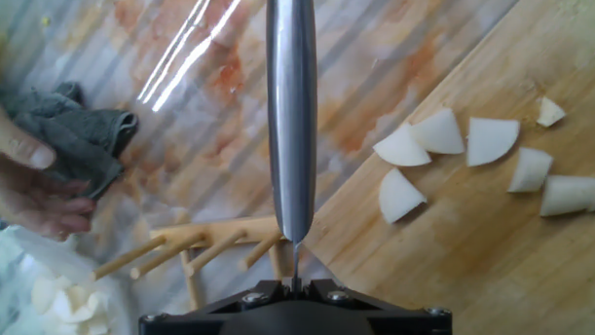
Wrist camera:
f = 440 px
Determine whether the white radish at pixel (438, 132) is located at a distance greater than 20cm from the camera. Answer yes or no.
Yes

Farther one, the knife at pixel (292, 110) or the grey cloth at pixel (73, 140)?
The grey cloth is more distant.

Report the depth value at point (423, 326). In centimeters, please.
Point (423, 326) sits about 11.7cm away.

From this vantage point, how far off is point (438, 207) in centimeters?
Estimated at 34.5cm.

Give me the direct distance from the knife at pixel (292, 110) to point (438, 207). In centimeters, please.
About 23.7cm, straight-line.

Find which of point (40, 267) and point (370, 203) lies farther from the camera.
Looks like point (40, 267).

Find the distance between the grey cloth at pixel (73, 140) and the white radish at pixel (438, 132). In centimeters, please.
Estimated: 34.5cm.

Let me know the depth of point (138, 201). In centimeters, please.
Maybe 45.7cm.

